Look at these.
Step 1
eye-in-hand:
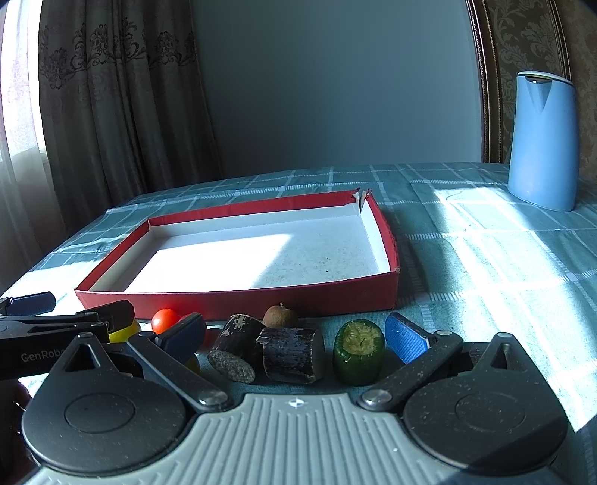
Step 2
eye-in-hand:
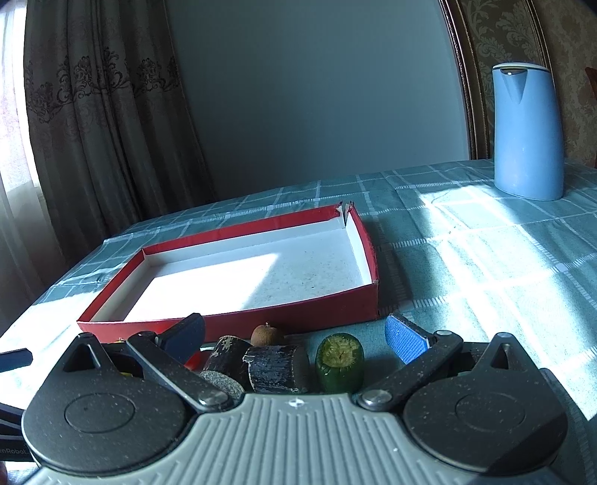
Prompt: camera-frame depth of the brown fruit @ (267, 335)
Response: I'd estimate 195 millimeters.

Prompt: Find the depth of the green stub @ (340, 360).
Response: 156 millimeters or so.

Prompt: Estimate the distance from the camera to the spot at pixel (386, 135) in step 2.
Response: Maybe 996 millimeters.

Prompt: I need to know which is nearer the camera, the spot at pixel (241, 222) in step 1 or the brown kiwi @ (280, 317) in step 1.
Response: The brown kiwi @ (280, 317) in step 1.

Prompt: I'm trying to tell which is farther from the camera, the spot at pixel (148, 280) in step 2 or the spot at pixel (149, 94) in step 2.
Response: The spot at pixel (149, 94) in step 2, I'd say.

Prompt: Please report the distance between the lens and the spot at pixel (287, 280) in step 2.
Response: It's 294 millimeters away.

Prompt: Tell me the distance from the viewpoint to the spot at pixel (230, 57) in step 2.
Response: Close to 1045 millimeters.

